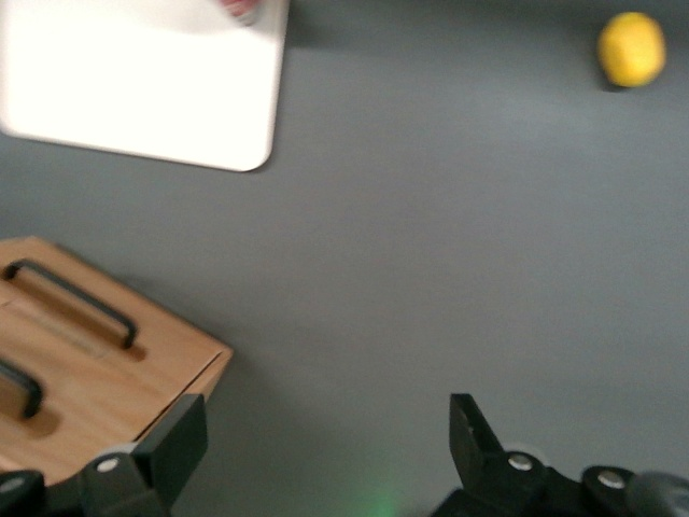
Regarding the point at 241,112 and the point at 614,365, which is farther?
the point at 614,365

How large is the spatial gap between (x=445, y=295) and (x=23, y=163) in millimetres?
630

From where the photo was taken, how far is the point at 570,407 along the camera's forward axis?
0.622 metres

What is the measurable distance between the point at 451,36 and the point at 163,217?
1.512 ft

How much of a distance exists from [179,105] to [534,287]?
0.552 meters

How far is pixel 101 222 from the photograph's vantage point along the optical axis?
597 millimetres

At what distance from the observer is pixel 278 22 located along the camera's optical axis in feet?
1.739

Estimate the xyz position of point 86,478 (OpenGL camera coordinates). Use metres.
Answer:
(-0.059, -0.050, -0.093)

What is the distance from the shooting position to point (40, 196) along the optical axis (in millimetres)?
593

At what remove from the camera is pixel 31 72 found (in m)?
0.556

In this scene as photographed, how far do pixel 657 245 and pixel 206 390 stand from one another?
25.47 inches

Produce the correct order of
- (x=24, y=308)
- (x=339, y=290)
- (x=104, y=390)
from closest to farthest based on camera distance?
(x=104, y=390), (x=24, y=308), (x=339, y=290)

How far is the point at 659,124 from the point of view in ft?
1.755

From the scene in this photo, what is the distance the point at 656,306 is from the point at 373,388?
1.389 feet

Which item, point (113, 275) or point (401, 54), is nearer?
point (401, 54)

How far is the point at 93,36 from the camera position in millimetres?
543

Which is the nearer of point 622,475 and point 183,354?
point 622,475

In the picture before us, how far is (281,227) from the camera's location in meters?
0.587

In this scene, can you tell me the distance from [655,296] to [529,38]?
396mm

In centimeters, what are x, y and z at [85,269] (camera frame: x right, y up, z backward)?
(-37.9, -1.5, -59.1)

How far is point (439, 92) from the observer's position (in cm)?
54.0

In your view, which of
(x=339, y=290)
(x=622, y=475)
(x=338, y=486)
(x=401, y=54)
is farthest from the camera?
(x=338, y=486)

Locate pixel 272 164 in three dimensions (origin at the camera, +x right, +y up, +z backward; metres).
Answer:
(-0.105, 0.130, -0.569)
